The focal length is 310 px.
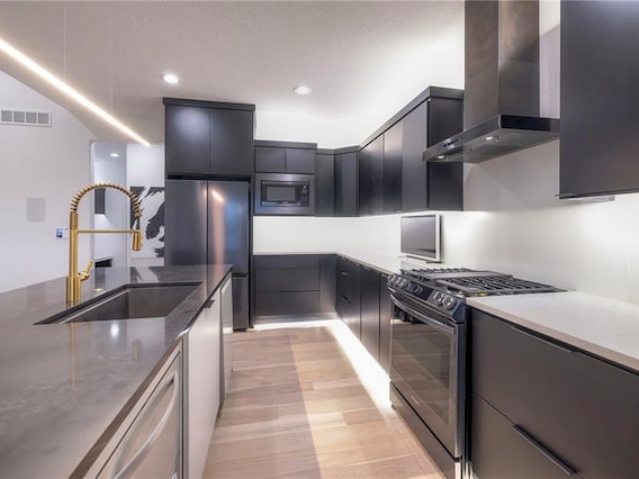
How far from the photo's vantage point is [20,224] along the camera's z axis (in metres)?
4.42

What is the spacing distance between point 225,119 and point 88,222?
2.70m

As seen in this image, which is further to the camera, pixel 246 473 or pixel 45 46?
pixel 45 46

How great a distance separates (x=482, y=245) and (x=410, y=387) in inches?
44.9

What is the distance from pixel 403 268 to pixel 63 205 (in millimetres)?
4757

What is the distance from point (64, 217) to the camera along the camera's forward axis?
14.7ft

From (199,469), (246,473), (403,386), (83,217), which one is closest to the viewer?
(199,469)

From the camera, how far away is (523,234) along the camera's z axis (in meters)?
1.88

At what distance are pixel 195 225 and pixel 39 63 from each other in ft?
6.49

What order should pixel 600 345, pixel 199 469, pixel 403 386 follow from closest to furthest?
pixel 600 345, pixel 199 469, pixel 403 386

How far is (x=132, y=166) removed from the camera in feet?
18.9

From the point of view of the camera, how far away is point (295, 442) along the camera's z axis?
1.86 m

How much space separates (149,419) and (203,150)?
11.6 ft

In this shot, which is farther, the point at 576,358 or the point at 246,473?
the point at 246,473

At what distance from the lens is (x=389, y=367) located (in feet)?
7.52

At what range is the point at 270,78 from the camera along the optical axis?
127 inches

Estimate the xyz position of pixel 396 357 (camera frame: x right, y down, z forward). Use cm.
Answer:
(53, 80, 211)

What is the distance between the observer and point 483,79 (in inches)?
73.0

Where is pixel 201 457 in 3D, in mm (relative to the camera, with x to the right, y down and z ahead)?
(-523, 973, 1415)

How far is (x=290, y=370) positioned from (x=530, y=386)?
80.0 inches

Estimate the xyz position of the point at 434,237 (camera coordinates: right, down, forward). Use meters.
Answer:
(1.05, -0.02, 2.78)

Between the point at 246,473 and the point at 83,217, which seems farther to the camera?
the point at 83,217

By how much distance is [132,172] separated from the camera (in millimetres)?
5736
